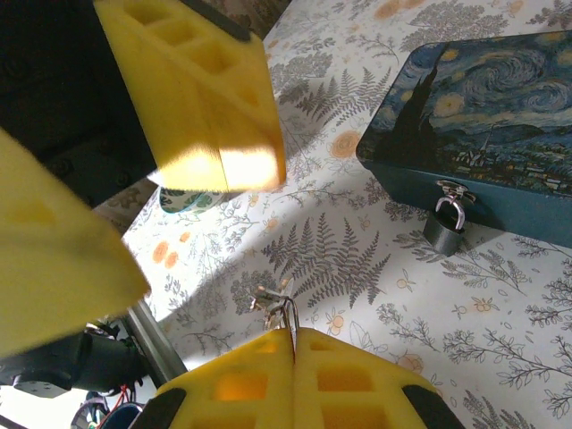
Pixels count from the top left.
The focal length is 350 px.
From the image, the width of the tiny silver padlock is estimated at 2.8 cm.
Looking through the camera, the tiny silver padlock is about 27.1 cm away.
